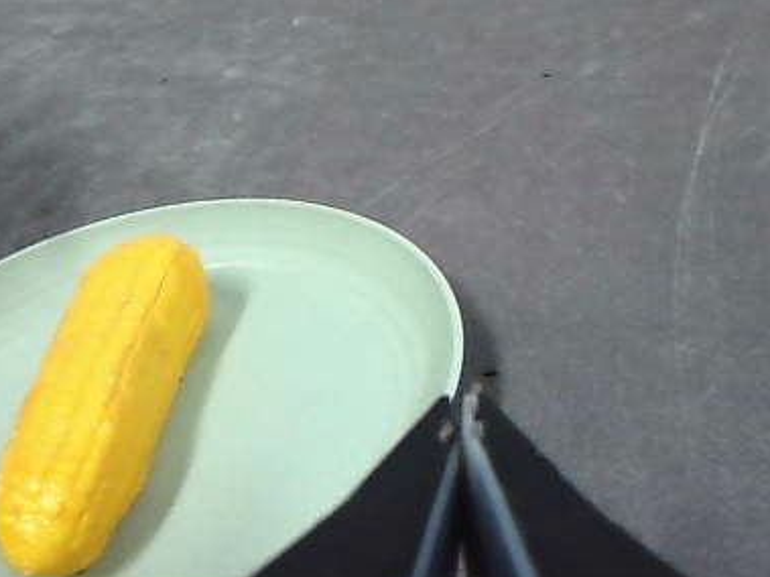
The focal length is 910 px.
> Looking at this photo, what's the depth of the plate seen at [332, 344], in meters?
0.326 m
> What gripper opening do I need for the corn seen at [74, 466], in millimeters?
39 mm
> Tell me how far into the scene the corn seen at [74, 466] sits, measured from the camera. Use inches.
9.7 in
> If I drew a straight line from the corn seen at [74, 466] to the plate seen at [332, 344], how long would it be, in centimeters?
10.1 cm
